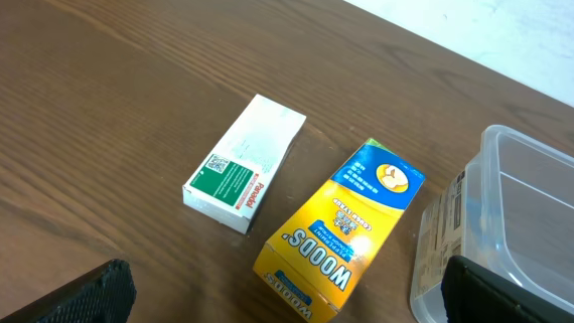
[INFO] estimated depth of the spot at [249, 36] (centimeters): 40
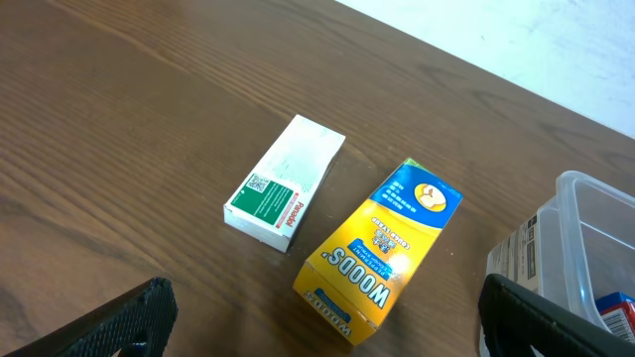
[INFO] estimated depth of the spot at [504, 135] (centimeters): 42
